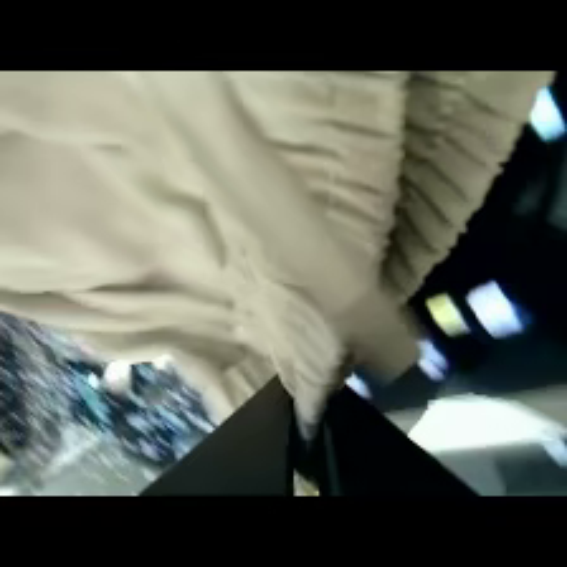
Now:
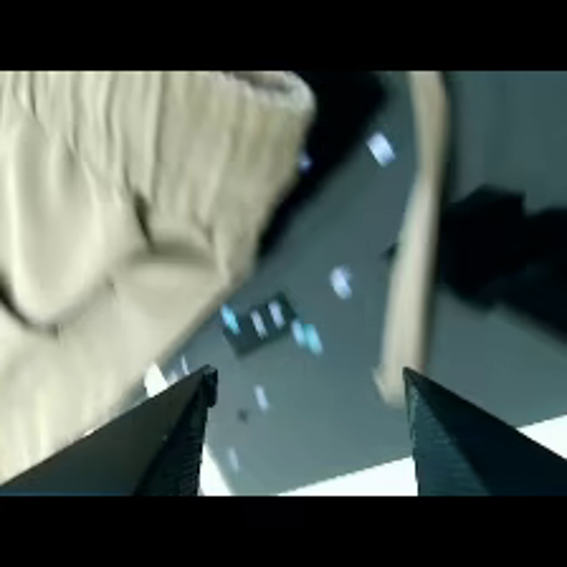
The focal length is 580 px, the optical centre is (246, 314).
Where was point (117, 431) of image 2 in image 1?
on the gripper
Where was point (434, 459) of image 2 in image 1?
on the gripper
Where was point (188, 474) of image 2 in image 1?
on the gripper
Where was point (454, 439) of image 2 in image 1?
on the gripper
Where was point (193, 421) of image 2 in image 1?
on the gripper
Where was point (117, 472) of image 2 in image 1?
on the gripper
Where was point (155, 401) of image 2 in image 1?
on the gripper
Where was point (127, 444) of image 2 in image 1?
on the gripper
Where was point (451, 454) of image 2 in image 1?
on the gripper
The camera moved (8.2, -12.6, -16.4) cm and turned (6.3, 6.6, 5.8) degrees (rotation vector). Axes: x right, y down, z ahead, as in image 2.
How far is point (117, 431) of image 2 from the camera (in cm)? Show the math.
In image 1: it moves with the camera, so can't triangulate
Estimated depth: about 12.3 cm
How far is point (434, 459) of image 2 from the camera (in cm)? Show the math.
In image 1: it moves with the camera, so can't triangulate
Estimated depth: about 13.8 cm
